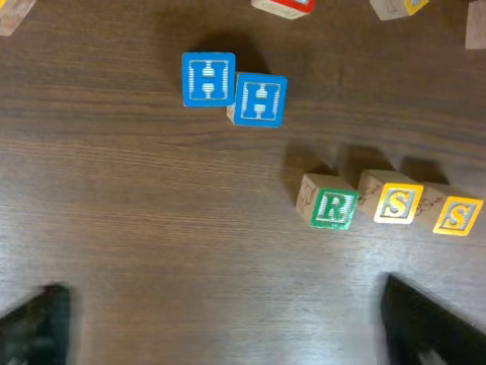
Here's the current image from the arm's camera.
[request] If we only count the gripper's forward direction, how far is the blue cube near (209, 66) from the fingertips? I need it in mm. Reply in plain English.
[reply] The along-axis distance from the fingertips to the blue cube near (209, 66) works out to 128mm.
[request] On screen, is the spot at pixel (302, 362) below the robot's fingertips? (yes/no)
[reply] Yes.
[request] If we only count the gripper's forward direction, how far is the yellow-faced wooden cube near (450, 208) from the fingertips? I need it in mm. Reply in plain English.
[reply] The along-axis distance from the fingertips to the yellow-faced wooden cube near (450, 208) works out to 137mm.
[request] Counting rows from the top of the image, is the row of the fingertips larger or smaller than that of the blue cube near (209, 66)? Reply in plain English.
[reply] The row number is larger for the fingertips.
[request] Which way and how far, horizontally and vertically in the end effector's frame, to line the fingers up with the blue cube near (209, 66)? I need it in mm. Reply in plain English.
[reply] To center the blue cube near (209, 66) on the tool axis, the gripper moves 3mm to the left and 49mm up.
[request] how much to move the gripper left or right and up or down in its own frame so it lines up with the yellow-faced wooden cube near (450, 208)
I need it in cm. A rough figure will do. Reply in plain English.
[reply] Aligning the claw with the yellow-faced wooden cube near (450, 208) in the gripper's frame takes 17cm to the right and 5cm down.
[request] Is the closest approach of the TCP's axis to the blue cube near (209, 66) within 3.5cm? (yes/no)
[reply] no
